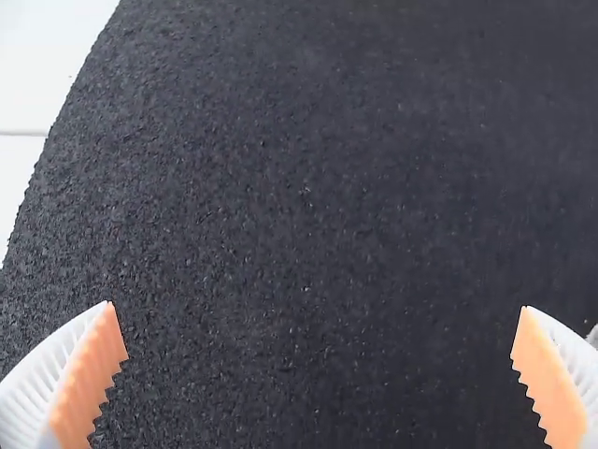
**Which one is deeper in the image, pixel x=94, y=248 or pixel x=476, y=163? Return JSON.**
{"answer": "pixel x=476, y=163"}

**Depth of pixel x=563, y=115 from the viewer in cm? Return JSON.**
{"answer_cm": 24.0}

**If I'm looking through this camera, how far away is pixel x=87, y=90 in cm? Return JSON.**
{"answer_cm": 22.7}

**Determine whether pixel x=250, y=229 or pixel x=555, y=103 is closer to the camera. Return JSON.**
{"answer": "pixel x=250, y=229"}

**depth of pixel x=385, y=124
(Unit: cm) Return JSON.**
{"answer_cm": 22.6}

